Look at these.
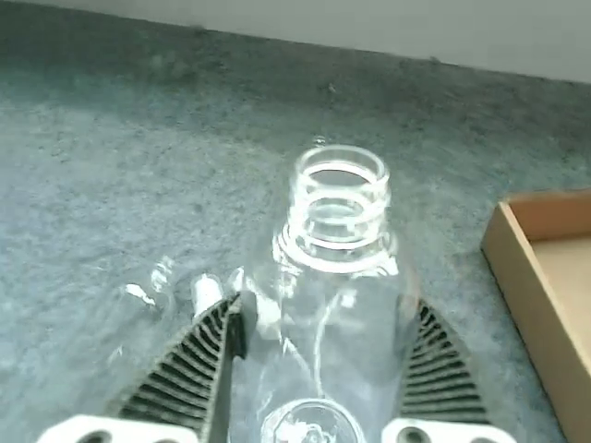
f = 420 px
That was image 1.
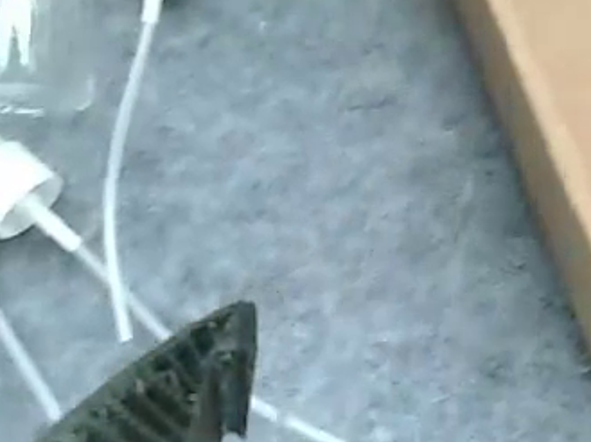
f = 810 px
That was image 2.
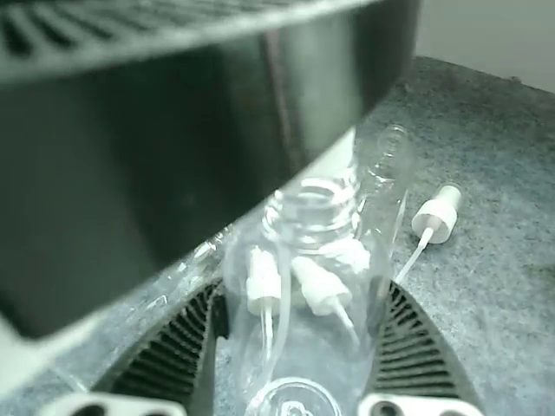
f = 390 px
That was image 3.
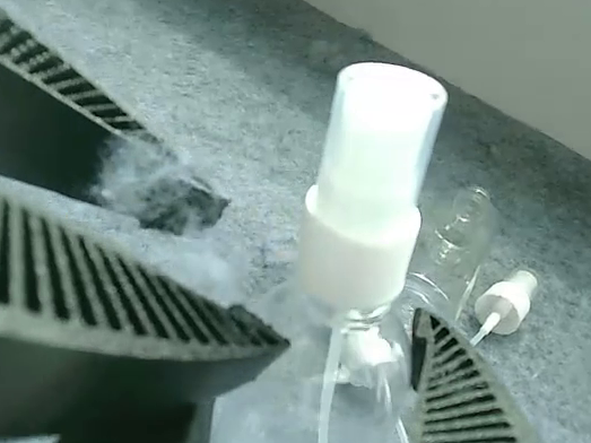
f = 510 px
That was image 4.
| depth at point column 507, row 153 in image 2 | 23.5 centimeters |
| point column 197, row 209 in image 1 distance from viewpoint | 29.4 centimeters |
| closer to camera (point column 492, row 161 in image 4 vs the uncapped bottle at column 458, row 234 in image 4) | the uncapped bottle at column 458, row 234 in image 4 |
